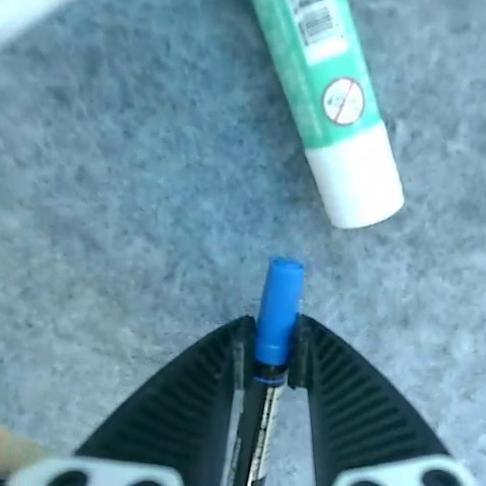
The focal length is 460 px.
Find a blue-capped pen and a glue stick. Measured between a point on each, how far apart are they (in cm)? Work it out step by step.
Blue-capped pen: pixel (277, 299), depth ≈ 11.8 cm
Glue stick: pixel (333, 110), depth ≈ 10.1 cm
Offset in the image plane ≈ 4.6 cm
Depth offset = 11.8 − 10.1 = 1.7 cm
Distance = √(offset in the image plane² + depth offset²) = √(4.6² + 1.7²) = 4.9 cm
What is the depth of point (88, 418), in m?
0.16
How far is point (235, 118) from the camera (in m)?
0.12
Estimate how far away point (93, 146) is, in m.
0.12
